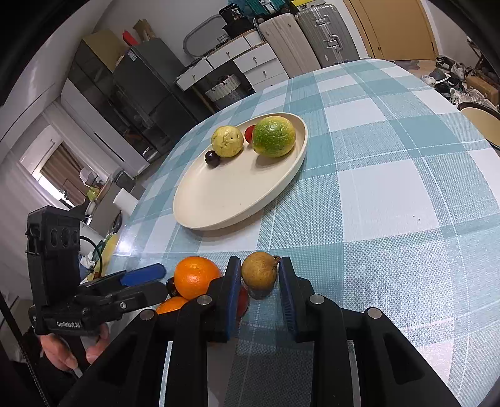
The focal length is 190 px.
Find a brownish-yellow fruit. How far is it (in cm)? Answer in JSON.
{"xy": [259, 267], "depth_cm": 11.8}
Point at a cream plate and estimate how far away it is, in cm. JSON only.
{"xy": [212, 198], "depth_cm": 24.4}
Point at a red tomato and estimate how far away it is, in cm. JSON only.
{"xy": [243, 300], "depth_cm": 12.8}
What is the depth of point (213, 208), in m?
0.229
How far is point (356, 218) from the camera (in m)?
0.132
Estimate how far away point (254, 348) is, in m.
0.114
